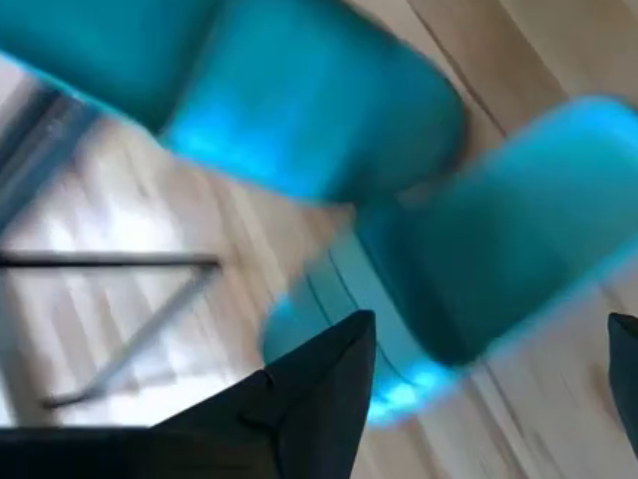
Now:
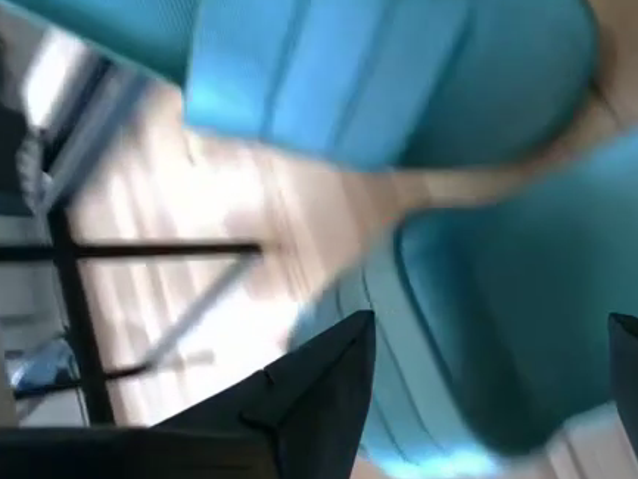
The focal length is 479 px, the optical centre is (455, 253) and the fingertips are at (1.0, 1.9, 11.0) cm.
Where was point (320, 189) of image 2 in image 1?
[277, 209]
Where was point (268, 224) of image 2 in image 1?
[228, 241]
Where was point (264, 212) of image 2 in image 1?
[223, 230]
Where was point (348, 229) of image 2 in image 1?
[308, 245]
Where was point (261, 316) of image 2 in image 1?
[226, 330]
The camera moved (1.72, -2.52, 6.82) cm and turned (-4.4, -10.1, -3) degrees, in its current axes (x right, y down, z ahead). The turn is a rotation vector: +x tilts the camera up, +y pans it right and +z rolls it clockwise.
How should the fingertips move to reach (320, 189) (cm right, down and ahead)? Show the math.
Match in image 1: (277, 209)
Lens distortion: small
With the camera's turn undone = (277, 209) rotated by (4.4, 10.1, 3) degrees = (370, 168)
Disparity in x = 370 - 320 = 50 px
Pixels from centre = 370 - 455 = -85 px
Depth = (focal length * move right - pixels from centre * move ahead) / disparity = (479 * 1.72 - (-85) * 6.82) / 50 = (823.88 - (-579.7)) / 50 = 1403.58 / 50 = 28.1 cm
Right of the camera = (x - centre x) * depth / focal length = (320 - 455) * 28.1 / 479 = -7.9 cm
Down from the camera = (y - centre y) * depth / focal length = (189 - 253) * 28.1 / 479 = -3.8 cm
From the fingertips = (right, down, depth) - fingertips = (-7.9, -3.8, 28.1) - (1.0, 1.9, 11.0) = (-8.9, -5.7, 17.1) cm
Between the fingers? no
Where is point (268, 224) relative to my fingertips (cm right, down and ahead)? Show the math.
Match in image 1: (228, 241)
Lens distortion: small
With the camera's turn undone = (228, 241) rotated by (4.4, 10.1, 3) degrees = (325, 197)
Disparity in x = 325 - 268 = 57 px
Pixels from centre = 325 - 455 = -130 px
Depth = (focal length * move right - pixels from centre * move ahead) / disparity = (479 * 1.72 - (-130) * 6.82) / 57 = (823.88 - (-886.6)) / 57 = 1710.48 / 57 = 30.0 cm
Right of the camera = (x - centre x) * depth / focal length = (268 - 455) * 30.0 / 479 = -11.7 cm
Down from the camera = (y - centre y) * depth / focal length = (224 - 253) * 30.0 / 479 = -1.8 cm
From the fingertips = (right, down, depth) - fingertips = (-11.7, -1.8, 30.0) - (1.0, 1.9, 11.0) = (-12.7, -3.7, 19.0) cm
Between the fingers? no
